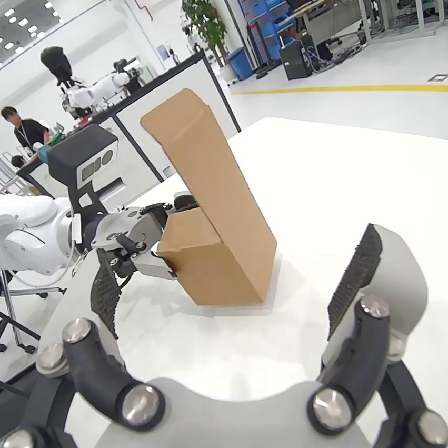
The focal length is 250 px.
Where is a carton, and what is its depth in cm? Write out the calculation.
Pixel: (219, 230)
Edge pixels: (150, 110), (245, 305)
Apparent size = sqrt((245 - 150)**2 + (305 - 110)**2) = 217 px
Physical size ~ 18.3 cm
Depth = focal length * physical size / apparent size = 250 * 18.3 / 217 = 21.1 cm
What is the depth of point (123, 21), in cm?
471.8
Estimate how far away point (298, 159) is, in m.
0.454
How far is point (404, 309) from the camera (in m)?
0.079
